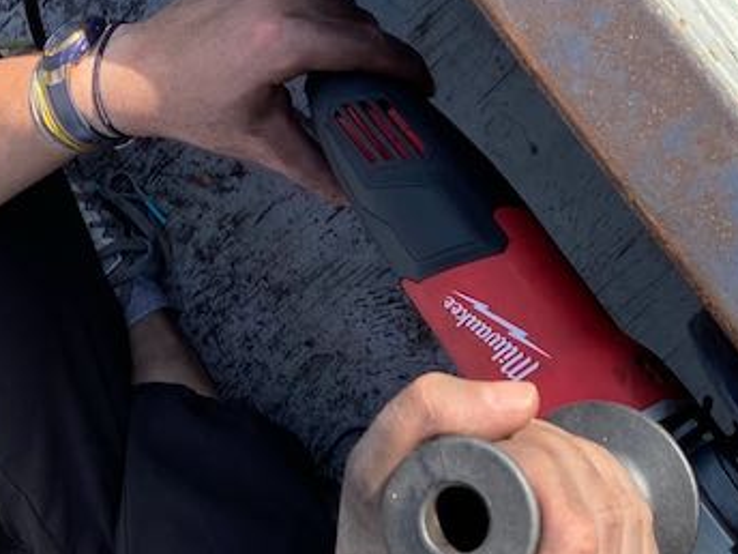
Given the beaded bracelet near (63, 97) and the sneaker near (127, 239), return the one closer to the camera.
=> The beaded bracelet
For this image, is the camera closer to the angle grinder near (573, 378) or not, when compared with the spot at (631, 256)?
=> Yes
What's the camera depth reading for the spot at (447, 419)? Roughly is fine.
=> 807 mm
what is distance of the spot at (719, 194) to the camera
Roughly is fine.
=> 864 mm
